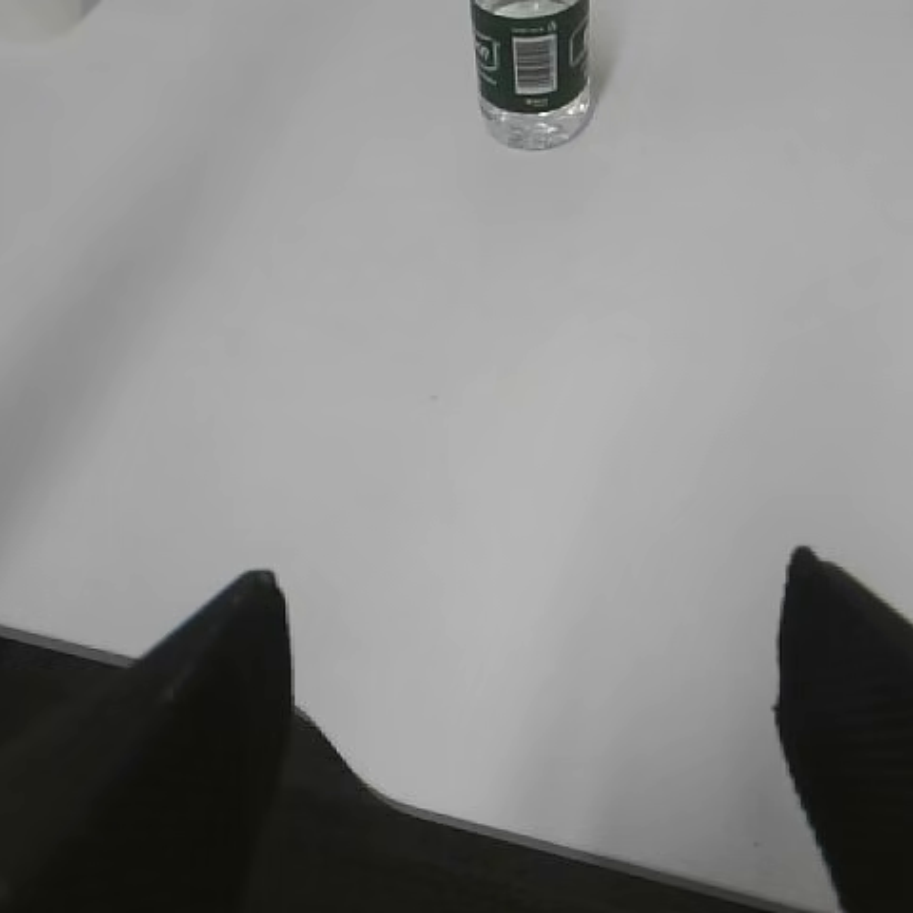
- Quick one: depth of the bottle @ (x=531, y=42)?
- About 42.8 centimeters.
